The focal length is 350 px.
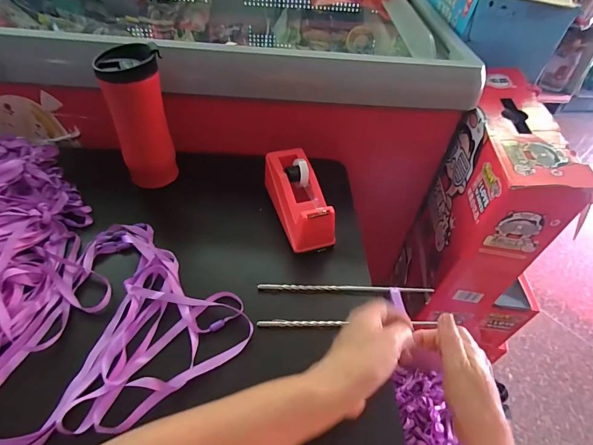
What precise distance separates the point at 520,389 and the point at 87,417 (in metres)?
1.33

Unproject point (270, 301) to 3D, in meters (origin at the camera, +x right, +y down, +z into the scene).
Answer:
(-0.036, 0.111, 0.492)

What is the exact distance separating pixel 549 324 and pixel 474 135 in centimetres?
120.1

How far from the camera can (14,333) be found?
0.37 metres

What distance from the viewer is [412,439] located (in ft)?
2.29

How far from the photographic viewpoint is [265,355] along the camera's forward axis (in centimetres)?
39.4

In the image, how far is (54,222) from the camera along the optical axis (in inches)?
18.78

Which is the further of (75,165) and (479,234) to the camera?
(75,165)

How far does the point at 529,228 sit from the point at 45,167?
0.69 m

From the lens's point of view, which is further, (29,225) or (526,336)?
(526,336)

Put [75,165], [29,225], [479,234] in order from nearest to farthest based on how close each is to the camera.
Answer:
[29,225] → [479,234] → [75,165]

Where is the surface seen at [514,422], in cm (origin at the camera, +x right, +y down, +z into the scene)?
(68.4, 62.7, 110.1)

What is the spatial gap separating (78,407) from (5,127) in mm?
534

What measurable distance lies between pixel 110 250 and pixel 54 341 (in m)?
0.13

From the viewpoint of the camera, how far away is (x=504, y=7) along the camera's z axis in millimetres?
634

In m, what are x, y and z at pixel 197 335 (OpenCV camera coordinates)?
(-0.109, 0.126, 0.390)

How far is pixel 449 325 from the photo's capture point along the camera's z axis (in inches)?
14.30

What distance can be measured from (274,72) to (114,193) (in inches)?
15.18

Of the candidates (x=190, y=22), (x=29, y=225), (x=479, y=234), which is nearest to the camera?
(x=29, y=225)

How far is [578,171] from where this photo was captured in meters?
0.45

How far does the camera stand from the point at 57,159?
1.755ft

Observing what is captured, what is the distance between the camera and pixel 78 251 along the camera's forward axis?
1.522ft

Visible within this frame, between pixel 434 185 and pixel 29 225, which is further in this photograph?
pixel 434 185
